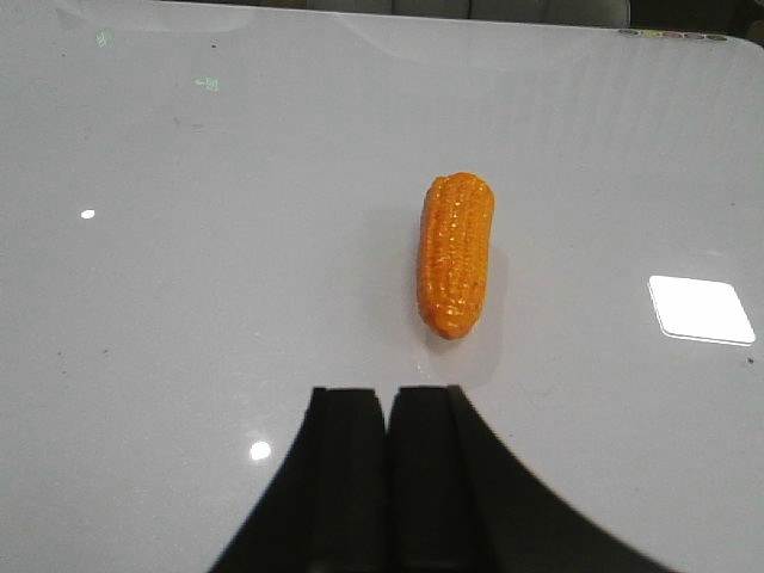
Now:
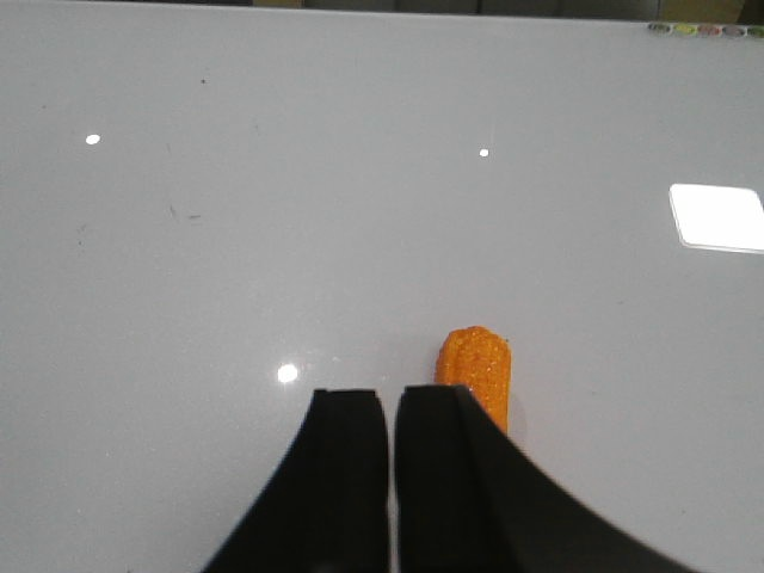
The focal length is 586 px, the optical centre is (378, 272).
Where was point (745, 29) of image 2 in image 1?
[704, 35]
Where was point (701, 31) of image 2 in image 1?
[665, 35]
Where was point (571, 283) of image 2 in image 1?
[550, 180]
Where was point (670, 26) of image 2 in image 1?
[638, 32]
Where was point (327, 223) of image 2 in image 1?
[322, 135]
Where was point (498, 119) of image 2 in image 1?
[483, 79]
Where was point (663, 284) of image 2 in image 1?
[636, 183]
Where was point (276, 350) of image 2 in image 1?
[267, 212]
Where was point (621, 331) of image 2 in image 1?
[598, 211]
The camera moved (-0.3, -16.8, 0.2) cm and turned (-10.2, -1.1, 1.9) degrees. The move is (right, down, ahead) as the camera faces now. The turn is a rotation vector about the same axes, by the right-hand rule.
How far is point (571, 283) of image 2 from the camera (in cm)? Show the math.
In image 1: (550, 180)
Lens distortion: small
With the camera's turn undone = (550, 180) rotated by (10.2, 1.1, -1.9) degrees = (566, 62)
Parallax in y = 62 - 283 = -221 px
Pixels from centre = 62 - 272 = -210 px
Depth = (focal length × move down - pixels from centre × move ahead) / parallax = (586 × (-16.8) - (-210) × 0.2) / (-221) = (-9844.8 - (-42)) / (-221) = -9802.8 / (-221) = 44.4 cm
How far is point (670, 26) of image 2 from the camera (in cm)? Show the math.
In image 1: (638, 32)
Lens distortion: small
With the camera's turn undone = (638, 32) rotated by (10.2, 1.1, -1.9) degrees = (667, -114)
Parallax in y = -114 - 26 = -140 px
Pixels from centre = -114 - 272 = -386 px
Depth = (focal length × move down - pixels from centre × move ahead) / parallax = (586 × (-16.8) - (-386) × 0.2) / (-140) = (-9844.8 - (-77.2)) / (-140) = -9767.6 / (-140) = 69.8 cm
